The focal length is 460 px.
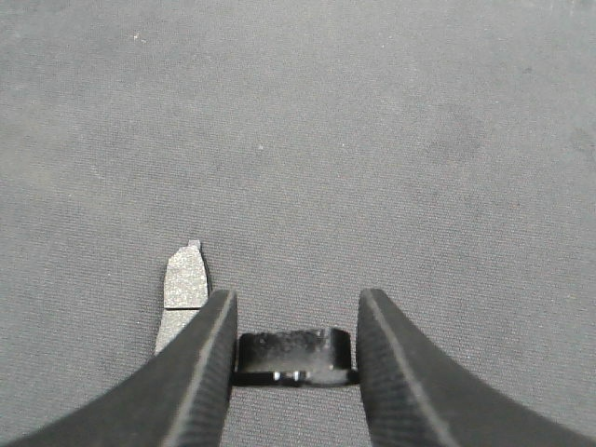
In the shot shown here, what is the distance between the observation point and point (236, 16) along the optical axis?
47.0cm

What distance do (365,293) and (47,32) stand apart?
19.00 inches

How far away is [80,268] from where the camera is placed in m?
0.359

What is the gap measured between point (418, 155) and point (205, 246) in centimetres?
19.3

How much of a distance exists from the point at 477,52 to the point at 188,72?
0.898 feet

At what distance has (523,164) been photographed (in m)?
0.387

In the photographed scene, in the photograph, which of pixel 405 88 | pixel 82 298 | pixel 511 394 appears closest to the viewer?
pixel 511 394

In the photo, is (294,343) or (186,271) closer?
(294,343)

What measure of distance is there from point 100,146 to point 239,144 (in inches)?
4.79

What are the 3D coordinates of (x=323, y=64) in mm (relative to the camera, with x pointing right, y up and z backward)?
(27, 138, -440)

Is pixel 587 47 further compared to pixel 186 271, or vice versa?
pixel 587 47

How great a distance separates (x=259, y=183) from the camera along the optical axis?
15.23 inches

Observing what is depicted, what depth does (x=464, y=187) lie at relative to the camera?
0.380m

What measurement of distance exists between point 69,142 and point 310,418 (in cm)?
30.4

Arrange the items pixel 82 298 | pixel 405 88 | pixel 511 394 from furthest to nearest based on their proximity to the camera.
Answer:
pixel 405 88, pixel 82 298, pixel 511 394

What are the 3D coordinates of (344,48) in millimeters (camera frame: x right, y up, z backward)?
(47, 155, -448)

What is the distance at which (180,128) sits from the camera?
0.413 metres

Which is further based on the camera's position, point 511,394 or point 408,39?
point 408,39

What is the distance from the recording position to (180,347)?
0.289 feet

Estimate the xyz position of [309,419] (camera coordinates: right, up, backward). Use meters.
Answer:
(0.010, -0.140, -0.311)

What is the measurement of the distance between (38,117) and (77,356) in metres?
0.222

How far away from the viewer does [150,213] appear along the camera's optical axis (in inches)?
14.87

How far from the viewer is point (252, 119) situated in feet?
1.362
